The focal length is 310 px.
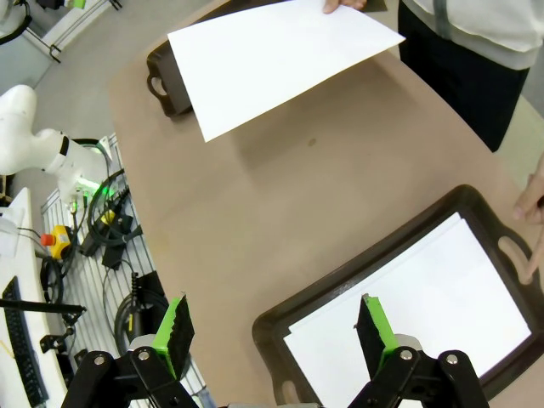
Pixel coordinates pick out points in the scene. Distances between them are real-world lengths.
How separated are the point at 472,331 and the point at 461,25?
1.649 feet

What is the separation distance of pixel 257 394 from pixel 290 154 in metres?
0.395

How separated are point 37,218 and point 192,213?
0.852 m

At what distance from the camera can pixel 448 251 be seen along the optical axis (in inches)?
15.33

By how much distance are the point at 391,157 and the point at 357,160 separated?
5.5 centimetres

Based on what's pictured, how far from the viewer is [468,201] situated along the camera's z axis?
386 millimetres

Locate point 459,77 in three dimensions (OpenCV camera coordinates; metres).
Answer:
(0.397, -0.292, 0.529)

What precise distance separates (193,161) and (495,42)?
606 millimetres

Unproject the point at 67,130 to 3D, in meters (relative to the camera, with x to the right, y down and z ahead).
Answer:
(-1.898, -0.762, 2.289)

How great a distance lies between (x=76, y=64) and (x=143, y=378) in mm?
3870

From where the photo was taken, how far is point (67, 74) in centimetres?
270.3

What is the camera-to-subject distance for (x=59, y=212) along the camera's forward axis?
85.9 cm

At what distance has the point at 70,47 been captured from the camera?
3004 millimetres

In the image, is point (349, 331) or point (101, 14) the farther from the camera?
point (101, 14)

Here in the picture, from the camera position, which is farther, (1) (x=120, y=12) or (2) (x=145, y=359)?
(1) (x=120, y=12)

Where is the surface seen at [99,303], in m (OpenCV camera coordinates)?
(-0.479, 0.245, 0.722)

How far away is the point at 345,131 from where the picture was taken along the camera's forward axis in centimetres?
49.4

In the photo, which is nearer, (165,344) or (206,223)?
(165,344)

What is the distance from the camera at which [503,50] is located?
1.233 ft

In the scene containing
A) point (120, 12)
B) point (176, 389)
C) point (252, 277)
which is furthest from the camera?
point (120, 12)

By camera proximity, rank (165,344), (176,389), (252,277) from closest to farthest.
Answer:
(176,389) < (165,344) < (252,277)

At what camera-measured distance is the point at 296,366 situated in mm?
407

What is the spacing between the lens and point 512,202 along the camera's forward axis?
0.376 metres
